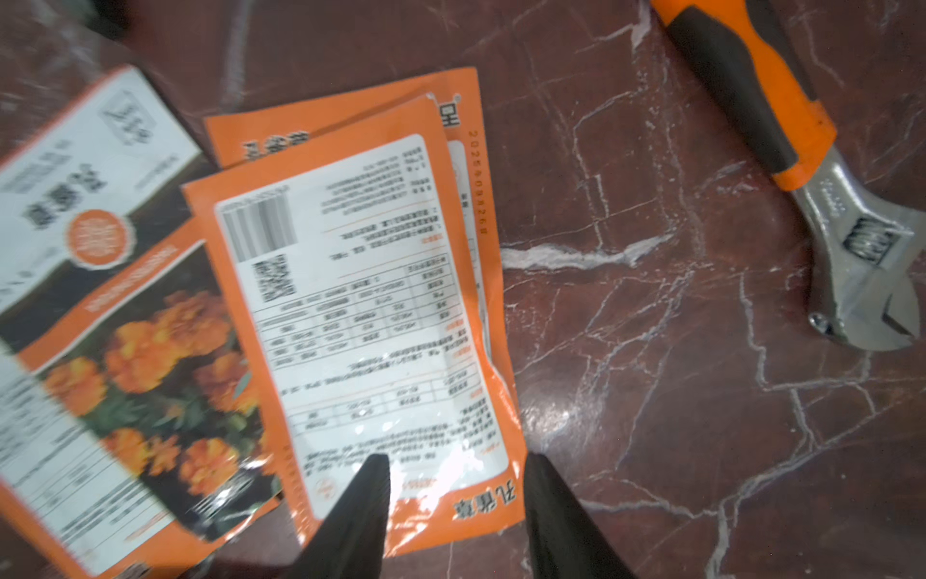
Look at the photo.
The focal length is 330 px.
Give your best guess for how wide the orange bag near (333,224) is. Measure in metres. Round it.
0.10 metres
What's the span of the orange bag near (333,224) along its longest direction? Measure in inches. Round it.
My estimate is 7 inches.
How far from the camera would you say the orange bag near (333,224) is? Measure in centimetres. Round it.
The camera is 14 centimetres from the orange bag near (333,224).
